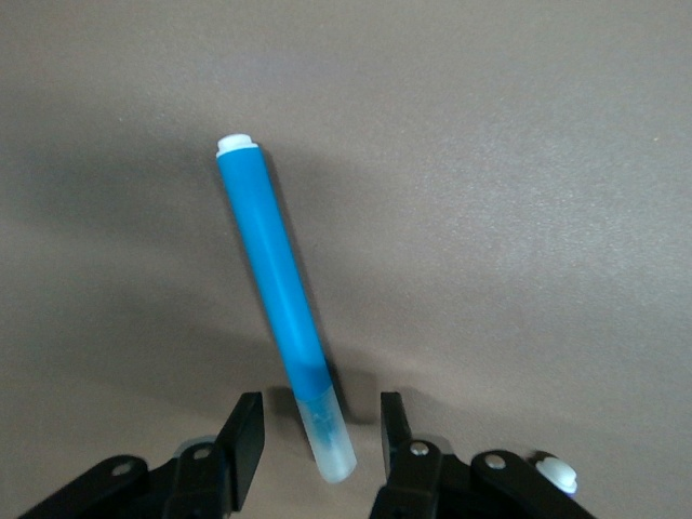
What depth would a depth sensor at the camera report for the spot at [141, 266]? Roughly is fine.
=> That's 6 inches.
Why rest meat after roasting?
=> To help it keep its juices
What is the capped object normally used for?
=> Drawing or writing
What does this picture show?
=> A blue marker with a translucent cap lies on a plain grey surface, just in front of a black gripper.
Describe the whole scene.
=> A blue marker with a white end and a translucent cap lies at a slant on a plain greyish surface. Two black gripper fingers with metal screws reach in from the bottom edge, and a small white rounded piece shows beside the right one. Soft shadows fall across the left side, while the right side is brighter.
